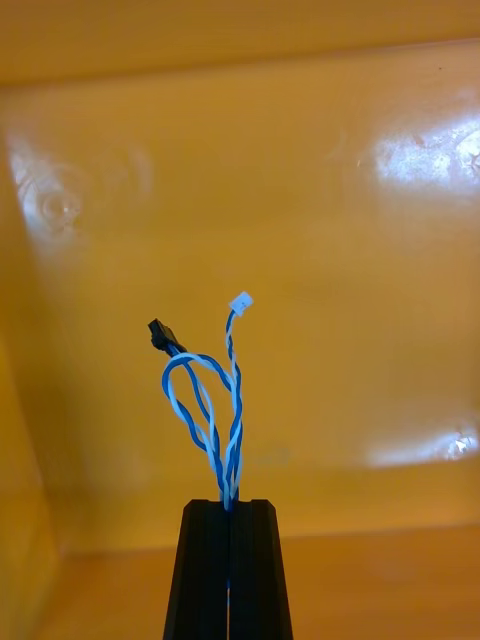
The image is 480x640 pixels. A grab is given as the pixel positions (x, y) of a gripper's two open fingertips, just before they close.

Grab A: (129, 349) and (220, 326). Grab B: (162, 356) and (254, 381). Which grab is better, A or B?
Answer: A

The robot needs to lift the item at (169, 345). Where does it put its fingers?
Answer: [[127, 328], [223, 350]]

